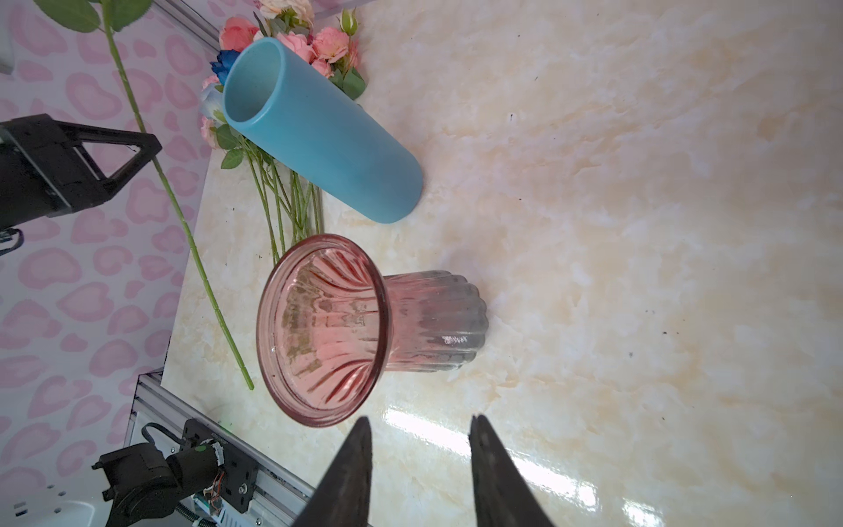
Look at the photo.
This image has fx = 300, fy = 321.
**How wide do my fingers need to spread to hold the blue vase in millimetres?**
approximately 78 millimeters

**Would you mind estimating how wide the bloom at column 329, row 41 is in millimetres?**
approximately 54 millimeters

**The bloom at column 329, row 41 and the blue vase: which one is nearer to the camera?**
the blue vase

